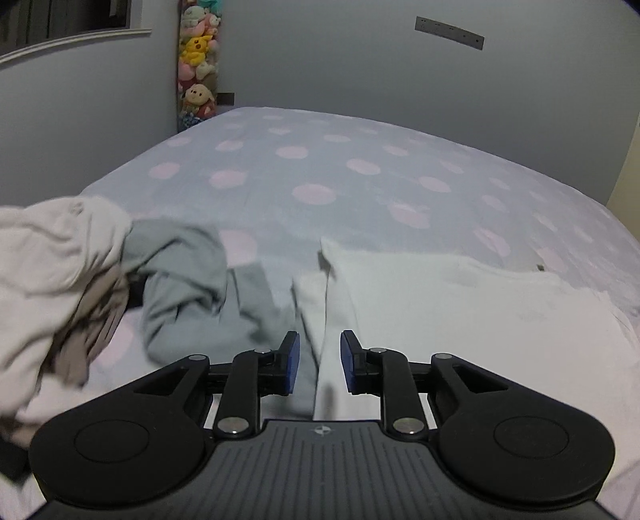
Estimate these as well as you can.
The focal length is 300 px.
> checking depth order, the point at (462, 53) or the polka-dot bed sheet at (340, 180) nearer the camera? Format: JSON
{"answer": "polka-dot bed sheet at (340, 180)"}
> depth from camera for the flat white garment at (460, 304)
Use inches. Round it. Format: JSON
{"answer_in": 12}
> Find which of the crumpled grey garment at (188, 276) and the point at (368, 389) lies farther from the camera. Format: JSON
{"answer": "crumpled grey garment at (188, 276)"}
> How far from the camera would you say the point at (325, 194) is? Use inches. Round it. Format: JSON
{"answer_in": 18}
